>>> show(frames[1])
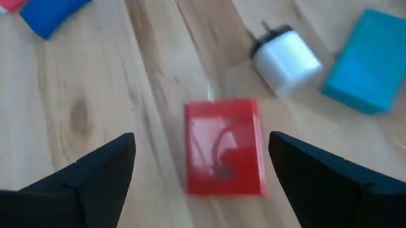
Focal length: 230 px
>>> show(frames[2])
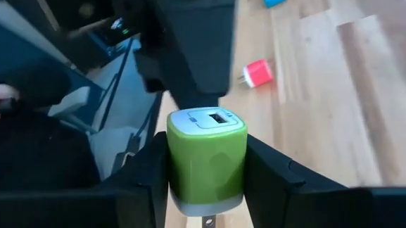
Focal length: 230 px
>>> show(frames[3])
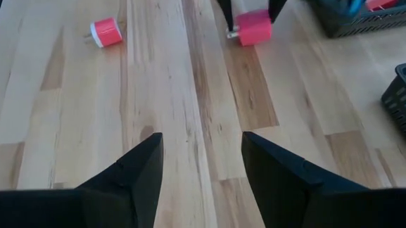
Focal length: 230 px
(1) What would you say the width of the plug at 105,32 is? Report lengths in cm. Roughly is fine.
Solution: 3cm
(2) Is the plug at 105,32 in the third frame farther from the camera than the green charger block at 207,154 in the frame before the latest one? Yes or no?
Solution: Yes
